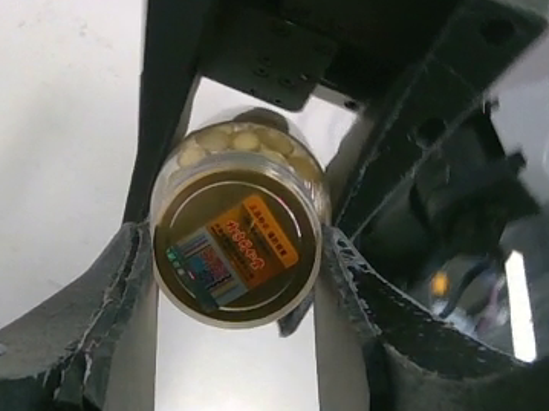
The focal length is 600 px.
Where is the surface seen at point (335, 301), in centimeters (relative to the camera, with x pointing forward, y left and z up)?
(10.9, -1.1, -1.7)

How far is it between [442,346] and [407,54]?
0.381 feet

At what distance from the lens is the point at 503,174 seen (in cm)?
37.7

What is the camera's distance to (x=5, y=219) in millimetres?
359

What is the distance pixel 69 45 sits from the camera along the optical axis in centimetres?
46.0

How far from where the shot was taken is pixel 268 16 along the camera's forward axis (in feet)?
0.586

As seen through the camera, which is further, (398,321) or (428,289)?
(428,289)

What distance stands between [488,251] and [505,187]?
0.057 m

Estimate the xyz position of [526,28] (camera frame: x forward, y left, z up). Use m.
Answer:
(0.140, -0.059, 0.042)

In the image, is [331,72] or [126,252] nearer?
[126,252]

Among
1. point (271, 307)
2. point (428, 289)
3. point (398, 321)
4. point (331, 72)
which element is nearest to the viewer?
point (398, 321)

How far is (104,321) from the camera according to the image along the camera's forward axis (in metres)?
0.087

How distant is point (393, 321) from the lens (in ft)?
0.291

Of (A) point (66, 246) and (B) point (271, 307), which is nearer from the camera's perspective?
(B) point (271, 307)

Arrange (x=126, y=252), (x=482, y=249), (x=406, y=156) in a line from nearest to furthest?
(x=126, y=252)
(x=406, y=156)
(x=482, y=249)

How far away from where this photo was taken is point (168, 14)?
0.506 ft

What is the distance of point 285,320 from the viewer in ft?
0.631

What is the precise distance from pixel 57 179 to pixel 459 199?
0.862 ft

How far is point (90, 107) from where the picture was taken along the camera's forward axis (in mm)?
437

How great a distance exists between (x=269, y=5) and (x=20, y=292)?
244mm

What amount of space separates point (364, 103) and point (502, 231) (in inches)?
9.37

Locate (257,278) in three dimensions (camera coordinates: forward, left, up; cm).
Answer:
(13.9, 0.4, -1.7)

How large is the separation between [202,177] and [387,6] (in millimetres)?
73
